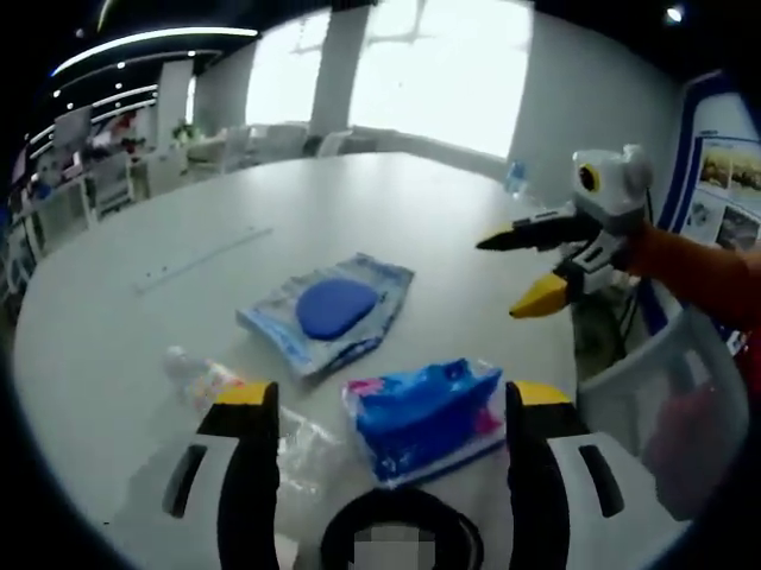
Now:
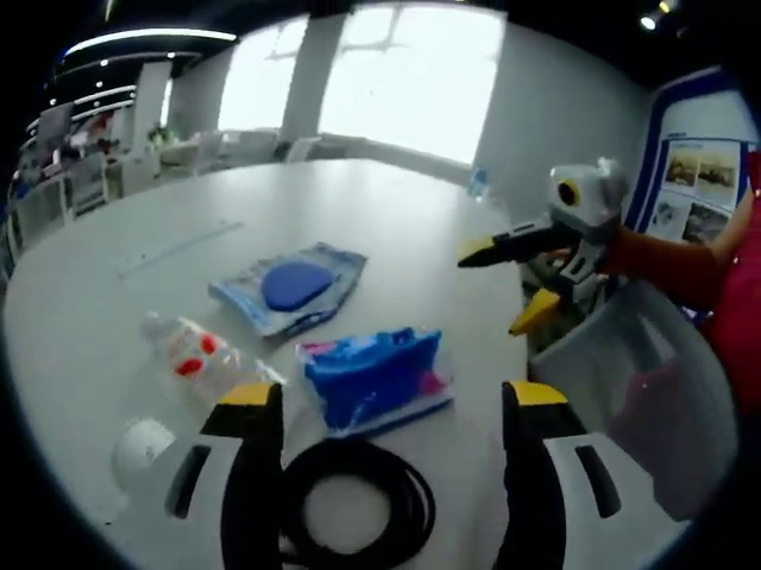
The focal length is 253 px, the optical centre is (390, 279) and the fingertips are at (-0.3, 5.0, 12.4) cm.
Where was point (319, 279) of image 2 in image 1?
[362, 300]
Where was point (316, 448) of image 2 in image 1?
[363, 498]
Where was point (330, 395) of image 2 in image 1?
[380, 447]
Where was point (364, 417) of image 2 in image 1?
[415, 464]
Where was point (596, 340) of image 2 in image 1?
[645, 373]
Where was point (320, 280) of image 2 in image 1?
[363, 301]
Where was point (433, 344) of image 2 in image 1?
[492, 385]
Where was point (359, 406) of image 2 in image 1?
[410, 453]
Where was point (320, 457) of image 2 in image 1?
[365, 506]
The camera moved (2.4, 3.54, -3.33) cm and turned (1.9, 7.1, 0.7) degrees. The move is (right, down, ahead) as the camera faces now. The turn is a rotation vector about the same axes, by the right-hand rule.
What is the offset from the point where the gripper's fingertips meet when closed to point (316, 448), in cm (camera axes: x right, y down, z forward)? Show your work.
In image 1: (363, 498)
Lens distortion: too large to triangulate
Depth ≈ 15.3 cm
Right of the camera ≈ -5.5 cm
Down from the camera ≈ 12.7 cm
From the fingertips = (right, down, depth) - fingertips = (-5.5, 12.7, 15.3) - (-0.3, 5.0, 12.4) = (-5.2, 7.7, 2.9) cm
Would closing now pinch that exact spot? no
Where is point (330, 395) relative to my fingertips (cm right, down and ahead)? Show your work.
In image 1: (380, 447)
Lens distortion: too large to triangulate
Depth ≈ 18.0 cm
Right of the camera ≈ -4.8 cm
Down from the camera ≈ 9.1 cm
From the fingertips = (right, down, depth) - fingertips = (-4.8, 9.1, 18.0) - (-0.3, 5.0, 12.4) = (-4.5, 4.1, 5.6) cm
Would closing now pinch that exact spot? no
